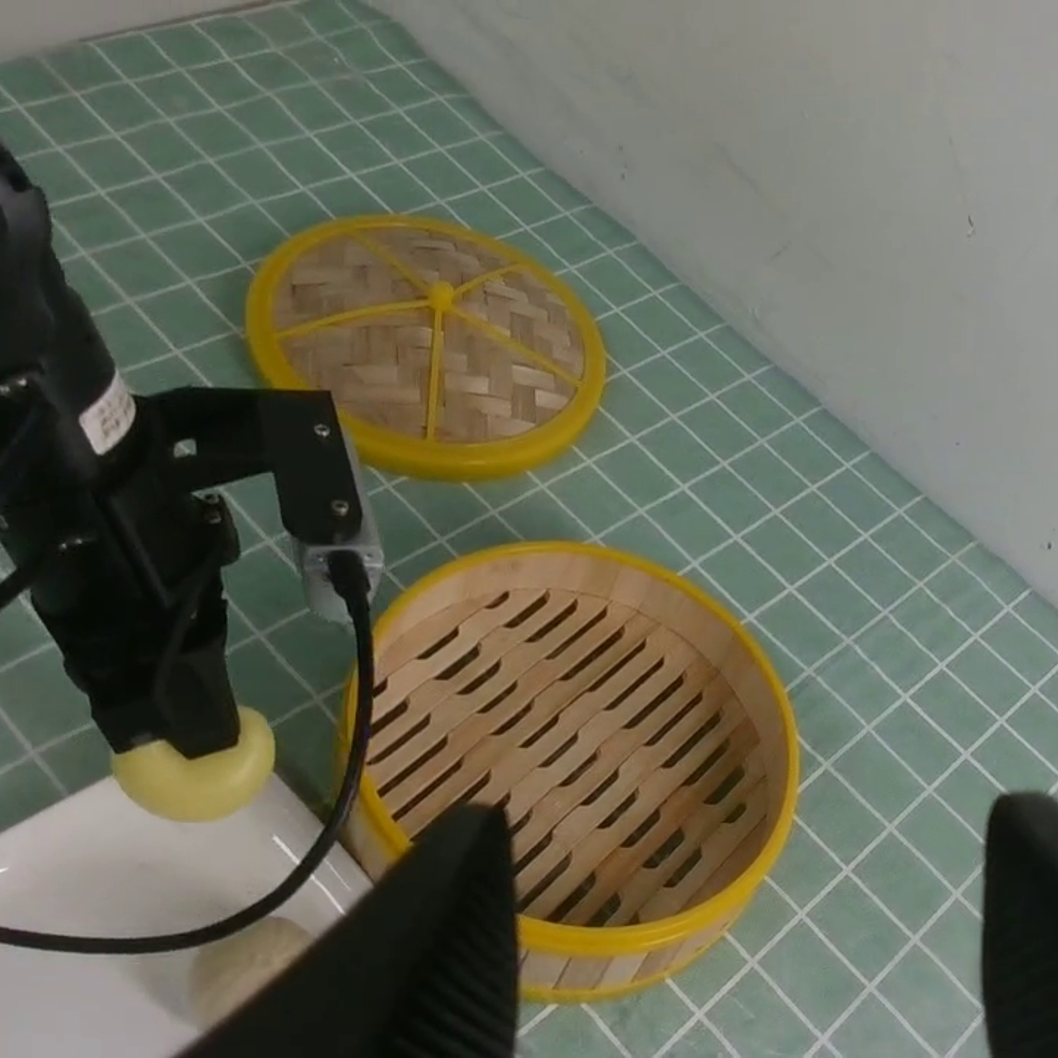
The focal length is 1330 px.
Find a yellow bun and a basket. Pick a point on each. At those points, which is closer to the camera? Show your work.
Yellow bun: pixel (180, 788), depth ≈ 49.7 cm
Basket: pixel (579, 695), depth ≈ 69.8 cm
Compare the depths: 49.7 < 69.8
Answer: yellow bun
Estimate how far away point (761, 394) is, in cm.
96.2
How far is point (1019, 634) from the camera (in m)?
0.88
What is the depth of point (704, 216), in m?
0.98
